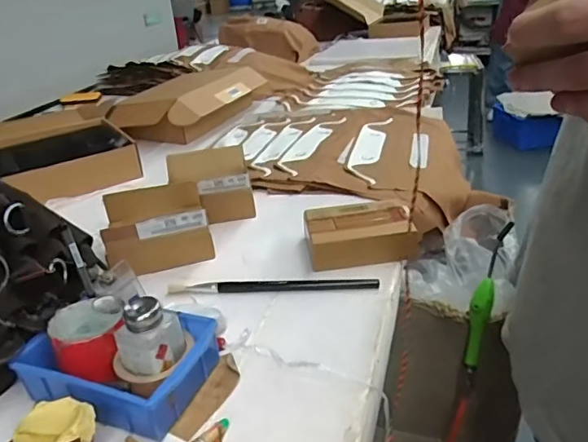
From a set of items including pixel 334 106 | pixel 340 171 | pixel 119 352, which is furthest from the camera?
pixel 334 106

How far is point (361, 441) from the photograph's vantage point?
494 millimetres

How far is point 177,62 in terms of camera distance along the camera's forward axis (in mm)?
1595

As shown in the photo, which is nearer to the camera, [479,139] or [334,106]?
[334,106]

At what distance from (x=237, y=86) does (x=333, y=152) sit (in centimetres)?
43.2

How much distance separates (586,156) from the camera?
1.299 ft

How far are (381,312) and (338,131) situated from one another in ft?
2.064

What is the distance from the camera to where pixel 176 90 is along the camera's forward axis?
1311mm

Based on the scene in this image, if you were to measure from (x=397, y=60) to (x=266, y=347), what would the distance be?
147.2 cm

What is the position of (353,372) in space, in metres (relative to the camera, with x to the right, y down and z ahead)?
(0.067, 0.172, 0.567)

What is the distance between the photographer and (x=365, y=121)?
4.083 feet

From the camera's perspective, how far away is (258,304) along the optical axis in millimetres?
693

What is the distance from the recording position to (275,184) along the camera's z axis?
997 millimetres

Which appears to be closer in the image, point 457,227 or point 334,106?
point 457,227

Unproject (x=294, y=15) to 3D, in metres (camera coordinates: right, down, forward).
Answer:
(0.002, -1.020, 2.475)

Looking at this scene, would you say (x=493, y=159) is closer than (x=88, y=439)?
No

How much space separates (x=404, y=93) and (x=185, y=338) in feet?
3.396

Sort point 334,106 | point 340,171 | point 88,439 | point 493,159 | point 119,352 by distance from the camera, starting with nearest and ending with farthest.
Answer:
point 88,439 → point 119,352 → point 340,171 → point 334,106 → point 493,159

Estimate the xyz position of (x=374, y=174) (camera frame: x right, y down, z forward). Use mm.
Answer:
(162, -93, 1007)

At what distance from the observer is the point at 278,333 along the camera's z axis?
641mm

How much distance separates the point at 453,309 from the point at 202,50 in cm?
135.0

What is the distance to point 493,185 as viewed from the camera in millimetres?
2564

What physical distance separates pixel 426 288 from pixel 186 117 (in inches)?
28.24
